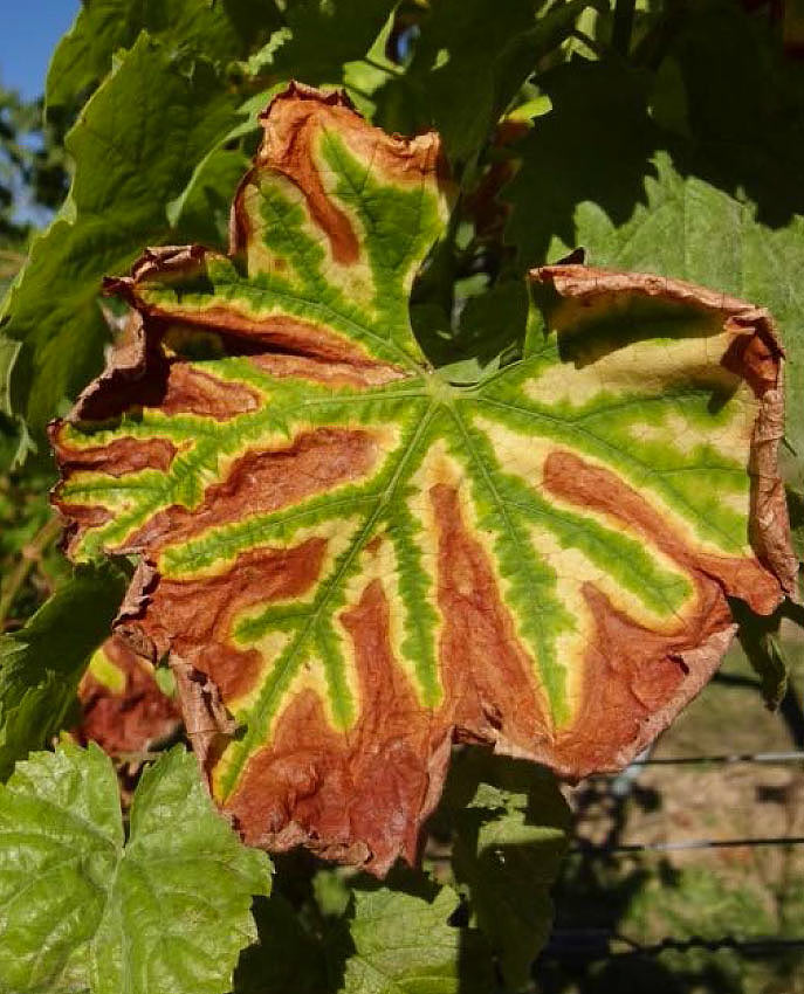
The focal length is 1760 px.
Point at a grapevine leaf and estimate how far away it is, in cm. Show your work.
Location: (507, 853)
Edge pixels: (495, 757), (523, 984)
Apparent size = √((523 - 495)² + (984 - 757)²) = 229 px
True size ≈ 4.4 cm
Distance = focal length · true size / apparent size = 1760 · 4.4 / 229 = 33.8 cm
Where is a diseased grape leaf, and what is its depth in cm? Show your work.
Location: (123, 702)
Edge pixels: (101, 646), (143, 751)
Apparent size = √((143 - 101)² + (751 - 646)²) = 113 px
True size ≈ 2.4 cm
Distance = focal length · true size / apparent size = 1760 · 2.4 / 113 = 37.4 cm
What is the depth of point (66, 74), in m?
0.318
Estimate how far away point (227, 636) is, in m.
0.267
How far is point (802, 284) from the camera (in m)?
0.287
